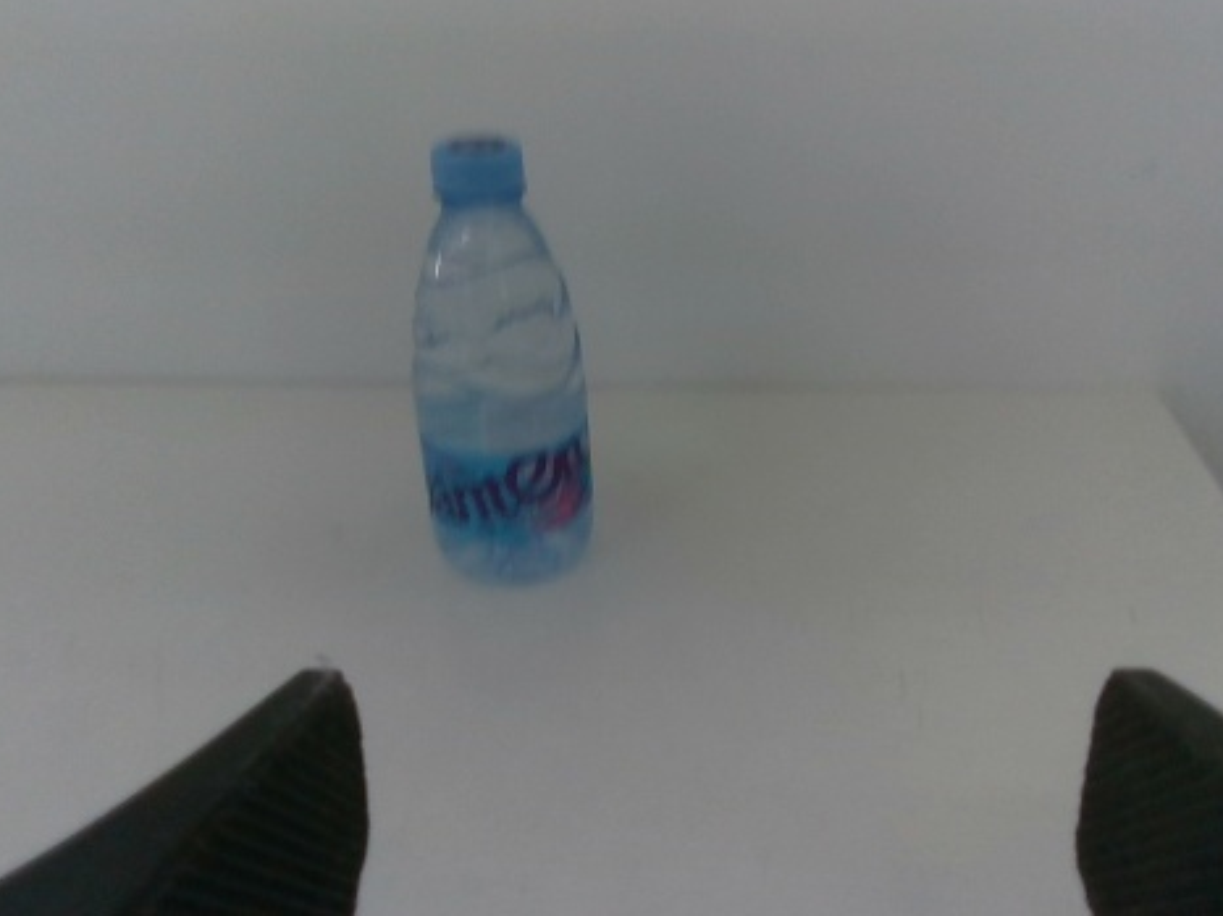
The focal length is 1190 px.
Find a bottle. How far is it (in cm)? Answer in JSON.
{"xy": [494, 374], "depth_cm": 42.9}
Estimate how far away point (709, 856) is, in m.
0.350
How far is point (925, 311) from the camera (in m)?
0.612
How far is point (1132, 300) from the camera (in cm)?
60.1
